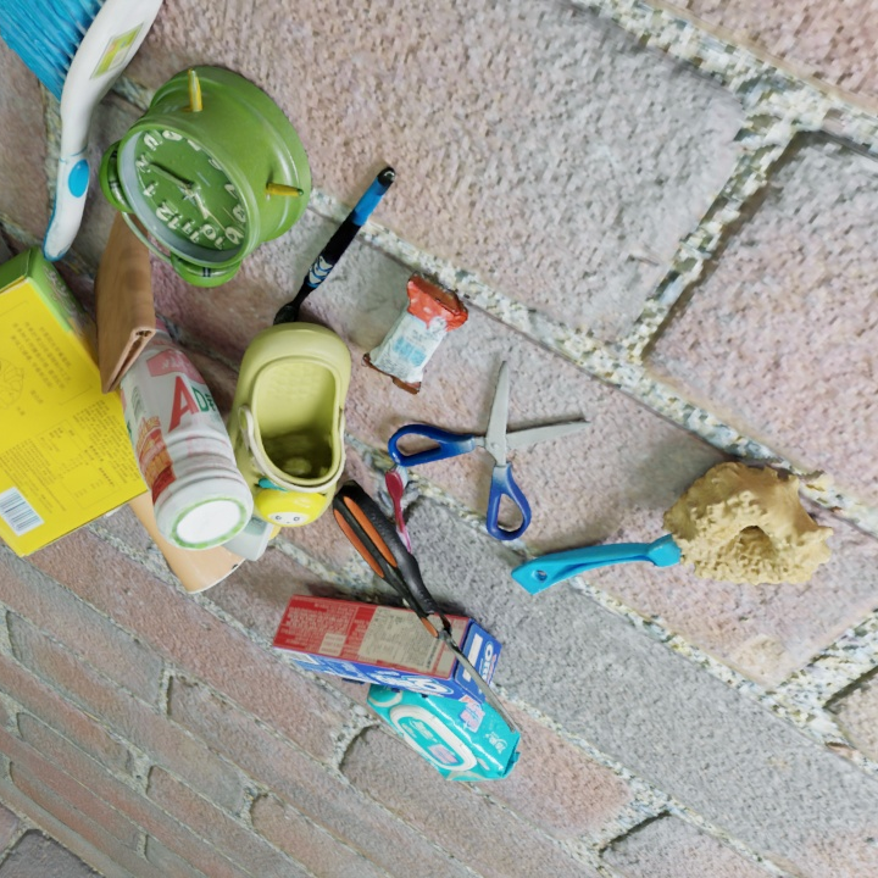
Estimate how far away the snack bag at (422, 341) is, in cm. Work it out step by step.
Edge pixels: (447, 290), (394, 382)
True size across the line of sight ≈ 6.7 cm
Size in the image = √((447 - 394)² + (382 - 290)²) = 106 px
Focal length ≈ 1120 px
Depth = focal length · true size / size in the image = 1120 · 6.7 / 106 = 70.8 cm
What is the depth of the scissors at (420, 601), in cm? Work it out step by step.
Edge pixels: (334, 494), (516, 727)
True size across the line of sight ≈ 22.9 cm
Size in the image = √((516 - 334)² + (727 - 494)²) = 296 px
Depth = focal length · true size / size in the image = 1120 · 22.9 / 296 = 86.6 cm
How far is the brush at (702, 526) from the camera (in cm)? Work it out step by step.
Edge pixels: (511, 572), (828, 560)
True size across the line of sight ≈ 20.2 cm
Size in the image = √((828 - 511)² + (572 - 560)²) = 317 px
Depth = focal length · true size / size in the image = 1120 · 20.2 / 317 = 71.4 cm
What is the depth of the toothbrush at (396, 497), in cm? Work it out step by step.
Edge pixels: (404, 467), (405, 548)
True size across the line of sight ≈ 6.4 cm
Size in the image = √((405 - 404)² + (548 - 467)²) = 81 px
Depth = focal length · true size / size in the image = 1120 · 6.4 / 81 = 88.5 cm
